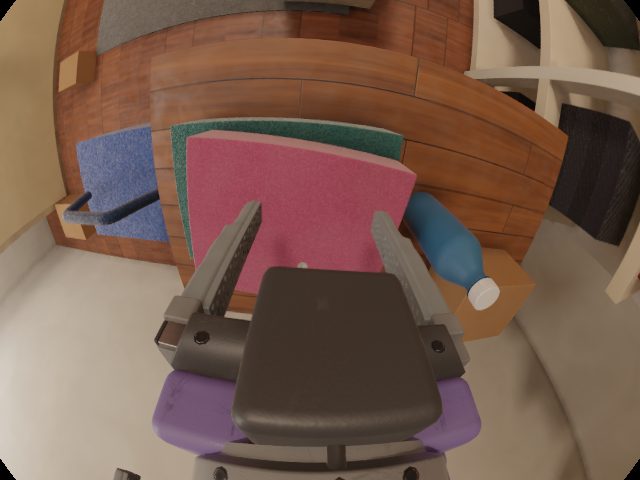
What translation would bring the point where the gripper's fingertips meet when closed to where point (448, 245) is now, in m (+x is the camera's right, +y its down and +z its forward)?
(0.151, 0.024, 0.076)

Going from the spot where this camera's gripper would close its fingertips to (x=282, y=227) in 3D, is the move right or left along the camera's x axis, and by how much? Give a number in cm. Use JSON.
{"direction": "left", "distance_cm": 3.6}

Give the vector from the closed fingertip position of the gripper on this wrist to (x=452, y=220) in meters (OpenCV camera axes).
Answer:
(0.175, -0.008, 0.103)

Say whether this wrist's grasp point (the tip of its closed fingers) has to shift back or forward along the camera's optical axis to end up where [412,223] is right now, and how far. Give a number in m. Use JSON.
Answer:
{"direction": "forward", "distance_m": 0.164}

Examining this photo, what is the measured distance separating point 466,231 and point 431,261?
5.9 centimetres

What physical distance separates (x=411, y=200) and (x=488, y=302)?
0.206 m

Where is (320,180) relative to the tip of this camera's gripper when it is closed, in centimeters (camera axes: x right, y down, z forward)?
(0.2, -3.6, 3.6)

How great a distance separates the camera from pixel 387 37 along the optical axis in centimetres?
73.1

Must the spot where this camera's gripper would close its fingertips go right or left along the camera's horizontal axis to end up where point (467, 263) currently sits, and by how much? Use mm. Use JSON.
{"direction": "right", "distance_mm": 166}

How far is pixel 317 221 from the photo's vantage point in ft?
0.741

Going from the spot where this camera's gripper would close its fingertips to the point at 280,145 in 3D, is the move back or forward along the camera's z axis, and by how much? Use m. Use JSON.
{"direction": "forward", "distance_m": 0.020}

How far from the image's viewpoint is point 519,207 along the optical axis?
375mm

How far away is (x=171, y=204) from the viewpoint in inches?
14.54

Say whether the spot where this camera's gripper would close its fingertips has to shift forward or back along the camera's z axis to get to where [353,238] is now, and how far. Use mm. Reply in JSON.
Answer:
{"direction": "forward", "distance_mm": 69}

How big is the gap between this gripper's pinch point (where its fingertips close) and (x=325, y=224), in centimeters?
6.0

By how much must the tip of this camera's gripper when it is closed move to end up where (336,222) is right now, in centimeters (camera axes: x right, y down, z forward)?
(1.8, 0.0, 5.9)

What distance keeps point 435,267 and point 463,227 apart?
63mm

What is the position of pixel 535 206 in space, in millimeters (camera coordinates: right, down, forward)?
(496, -77, 372)

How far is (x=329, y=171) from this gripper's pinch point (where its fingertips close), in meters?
0.055

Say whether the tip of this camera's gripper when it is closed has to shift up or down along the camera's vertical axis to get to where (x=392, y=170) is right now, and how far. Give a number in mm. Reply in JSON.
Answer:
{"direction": "up", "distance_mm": 46}
